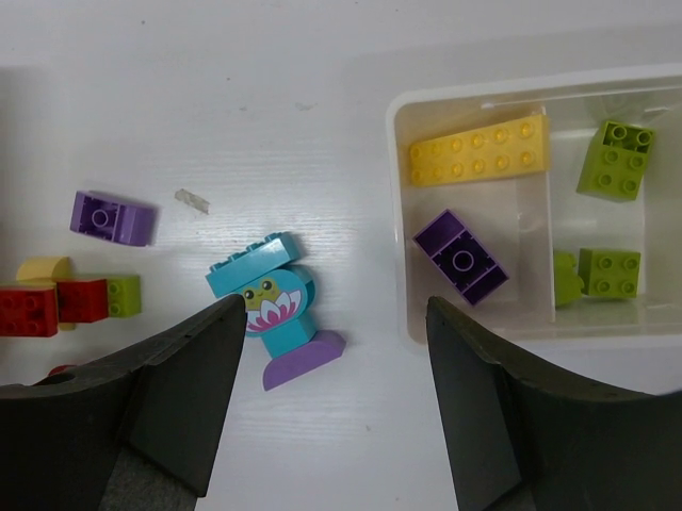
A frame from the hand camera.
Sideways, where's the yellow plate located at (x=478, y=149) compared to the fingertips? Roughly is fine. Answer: It comes to 9 centimeters right.
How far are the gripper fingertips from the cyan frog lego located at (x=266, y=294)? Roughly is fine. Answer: Around 16 centimeters to the cyan frog lego located at (x=266, y=294).
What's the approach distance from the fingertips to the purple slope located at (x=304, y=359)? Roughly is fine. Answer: About 5 centimeters.
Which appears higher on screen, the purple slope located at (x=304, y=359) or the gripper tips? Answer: The gripper tips are higher in the camera image.
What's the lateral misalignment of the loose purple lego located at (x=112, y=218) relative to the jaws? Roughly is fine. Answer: My estimate is 18 centimeters left.
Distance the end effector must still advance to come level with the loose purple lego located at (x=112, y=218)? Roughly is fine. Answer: Around 15 centimeters to go.
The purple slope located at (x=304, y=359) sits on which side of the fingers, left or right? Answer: Confirmed: left.
